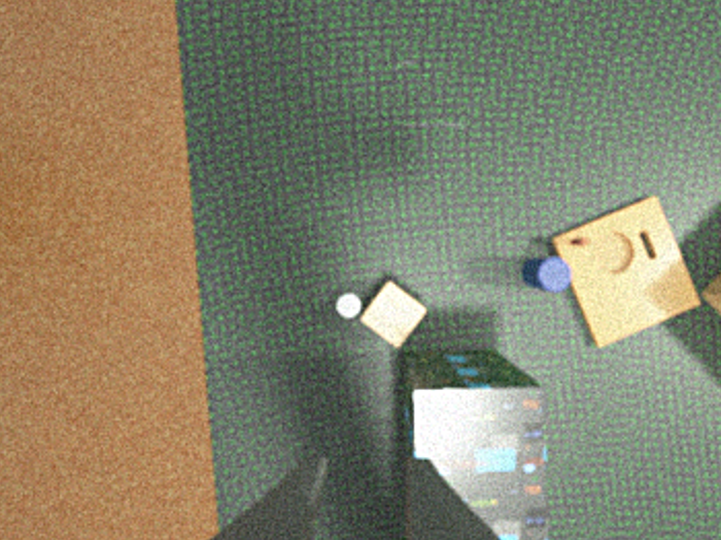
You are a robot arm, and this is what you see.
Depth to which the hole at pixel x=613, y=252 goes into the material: 0.3 inches
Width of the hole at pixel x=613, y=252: 1.6 inches
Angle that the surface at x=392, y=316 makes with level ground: 0°
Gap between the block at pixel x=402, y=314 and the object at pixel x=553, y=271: 3.9 inches
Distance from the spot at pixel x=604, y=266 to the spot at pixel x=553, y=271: 3.5 inches
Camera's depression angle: 88°
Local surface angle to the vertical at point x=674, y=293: 90°
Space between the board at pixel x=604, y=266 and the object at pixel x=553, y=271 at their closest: 0.4 inches
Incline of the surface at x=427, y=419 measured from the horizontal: 1°
